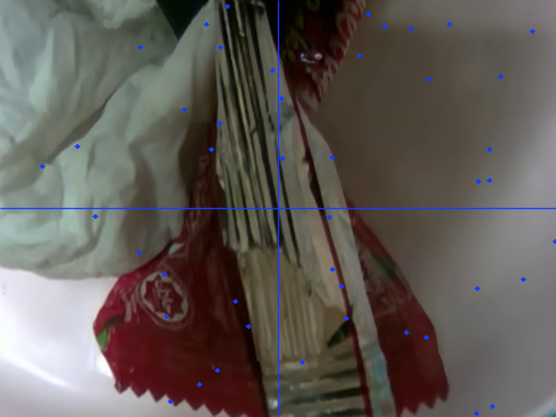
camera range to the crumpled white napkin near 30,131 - 9.0 centimetres
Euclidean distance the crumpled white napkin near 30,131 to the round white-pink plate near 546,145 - 11.0 centimetres
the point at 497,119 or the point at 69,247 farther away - the point at 497,119
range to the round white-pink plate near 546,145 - 10.8 centimetres
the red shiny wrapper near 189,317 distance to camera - 8.5 centimetres
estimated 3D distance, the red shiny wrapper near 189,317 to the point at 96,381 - 3.0 centimetres
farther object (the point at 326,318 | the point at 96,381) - the point at 96,381
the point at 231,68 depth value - 7.5 centimetres
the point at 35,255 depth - 9.0 centimetres
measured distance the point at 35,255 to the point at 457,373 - 9.0 centimetres
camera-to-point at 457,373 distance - 9.9 centimetres
